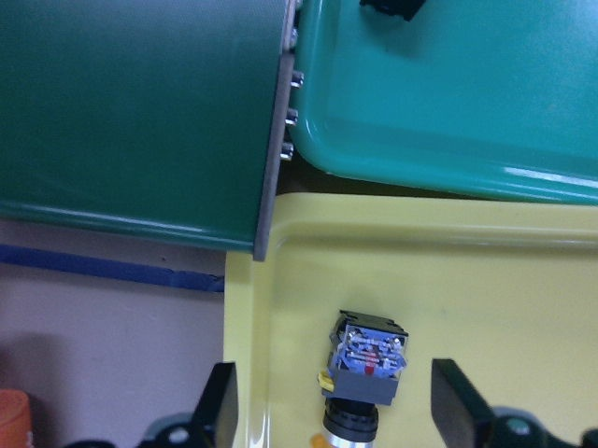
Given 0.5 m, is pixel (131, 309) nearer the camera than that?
yep

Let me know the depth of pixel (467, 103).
0.241 m

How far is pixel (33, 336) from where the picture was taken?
0.238 m

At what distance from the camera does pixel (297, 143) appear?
0.214 m

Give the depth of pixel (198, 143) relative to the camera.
0.168 m

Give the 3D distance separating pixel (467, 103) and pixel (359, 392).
0.167 m

